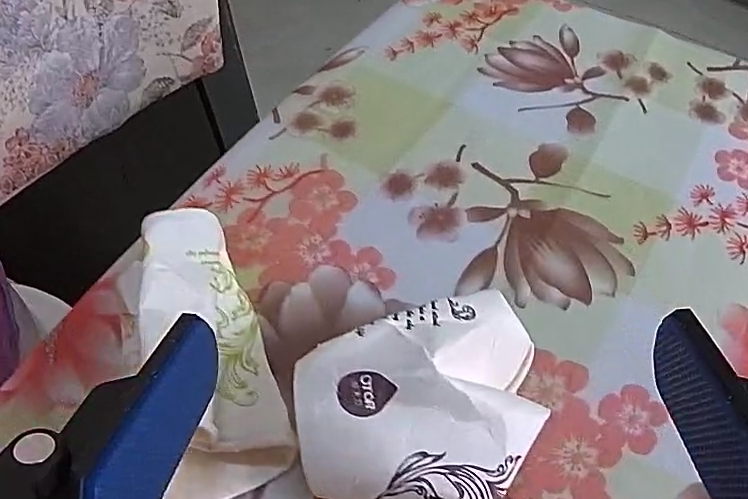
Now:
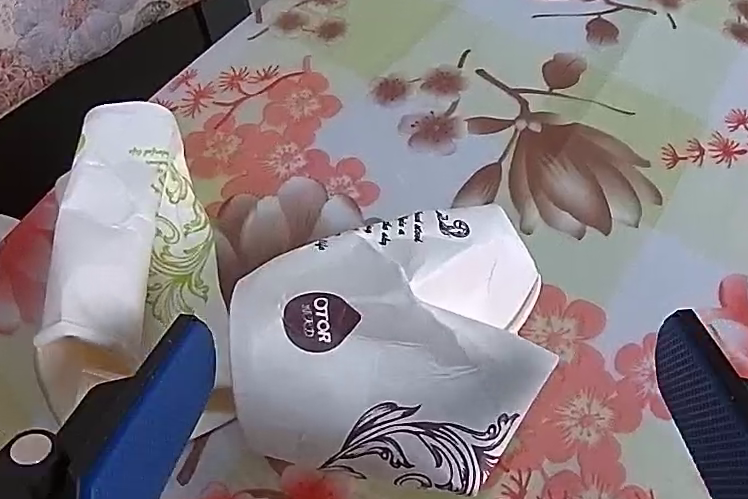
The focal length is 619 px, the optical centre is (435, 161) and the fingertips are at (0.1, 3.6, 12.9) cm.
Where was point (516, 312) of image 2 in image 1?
[514, 376]
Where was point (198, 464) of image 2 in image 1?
out of view
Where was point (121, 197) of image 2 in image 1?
[186, 295]
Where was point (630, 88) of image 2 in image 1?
[606, 173]
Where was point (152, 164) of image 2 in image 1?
[206, 264]
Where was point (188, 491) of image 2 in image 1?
out of view
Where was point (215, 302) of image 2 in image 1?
[265, 375]
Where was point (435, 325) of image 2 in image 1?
[453, 391]
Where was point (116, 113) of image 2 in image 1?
[170, 220]
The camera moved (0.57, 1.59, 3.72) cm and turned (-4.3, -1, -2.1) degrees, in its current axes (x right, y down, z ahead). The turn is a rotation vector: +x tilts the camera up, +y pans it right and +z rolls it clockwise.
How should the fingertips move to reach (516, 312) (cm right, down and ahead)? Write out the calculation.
In image 1: (514, 376)
Lens distortion: too large to triangulate
Depth: about 14.2 cm
Right of the camera = (x - centre x) * depth / focal length = (516 - 435) * 14.2 / 619 = 1.9 cm
Down from the camera = (y - centre y) * depth / focal length = (312 - 161) * 14.2 / 619 = 3.5 cm
From the fingertips = (right, down, depth) - fingertips = (1.9, 3.5, 14.2) - (0.1, 3.6, 12.9) = (1.8, -0.1, 1.3) cm
Between the fingers? maybe
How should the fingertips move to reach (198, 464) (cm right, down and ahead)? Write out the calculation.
In image 1: out of view, so can't triangulate
Depth: about 14.4 cm
Right of the camera: about -6.4 cm
Down from the camera: about 8.2 cm
From the fingertips = (right, down, depth) - fingertips = (-6.4, 8.2, 14.4) - (0.1, 3.6, 12.9) = (-6.5, 4.6, 1.5) cm
Between the fingers? no
